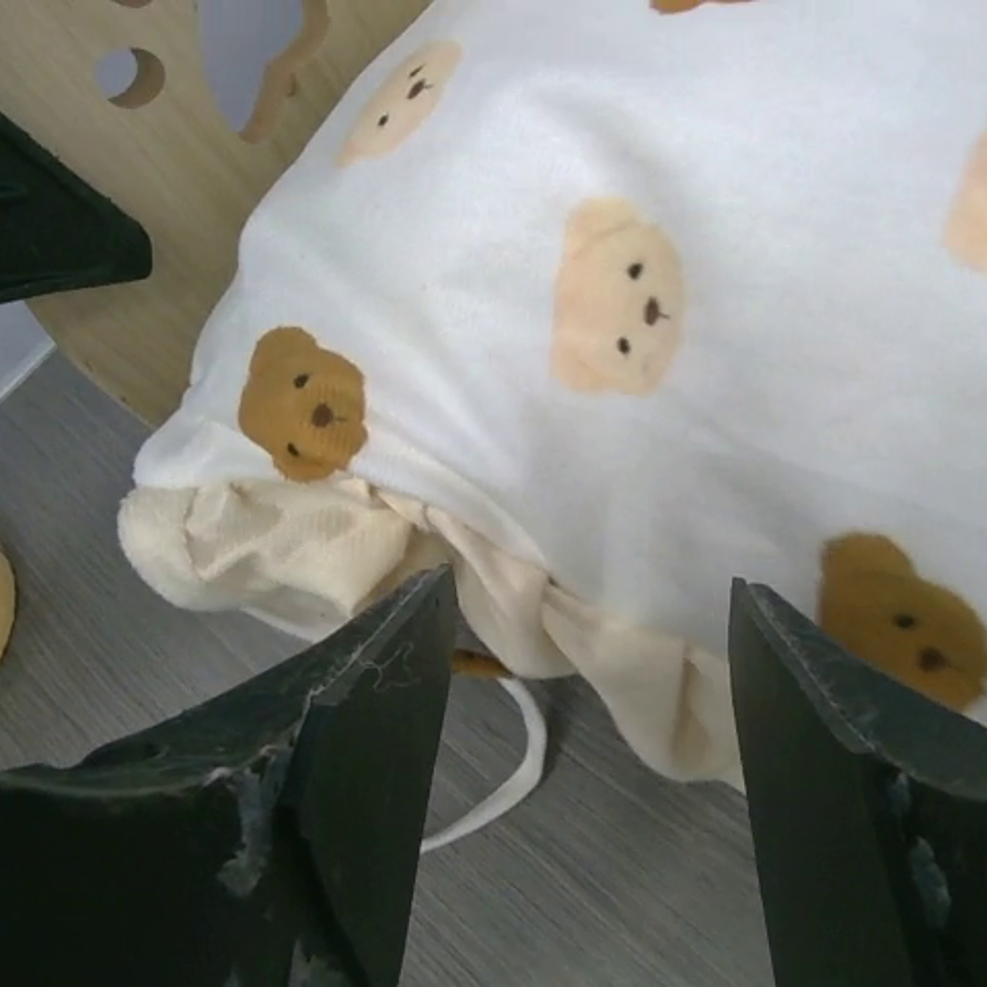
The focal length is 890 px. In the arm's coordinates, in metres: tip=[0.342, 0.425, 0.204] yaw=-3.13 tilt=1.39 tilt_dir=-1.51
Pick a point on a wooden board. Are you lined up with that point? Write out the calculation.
Wooden board: pixel (149, 142)
Where the gripper would land, going straight down: (621, 649)
Offset right in the picture: about -0.114 m
Offset up in the picture: about 0.127 m
Picture right, in the arm's axes = (cos(yaw), sin(yaw)) = (cos(-3.13), sin(-3.13)) = (-1.000, -0.012)
Picture up, in the arm's axes = (-sin(yaw), cos(yaw)) = (0.012, -1.000)
Move = offset right * picture right + offset up * picture up = -0.114 * (-1.000, -0.012) + 0.127 * (0.012, -1.000) = (0.116, -0.126) m
New position = tip + move = (0.342, 0.425) + (0.116, -0.126) = (0.458, 0.299) m
Length of the move = sqrt(0.116^2 + (-0.126)^2) = 0.171 m
Lined up (within 0.02 m)? 0.171 >= 0.02, so no
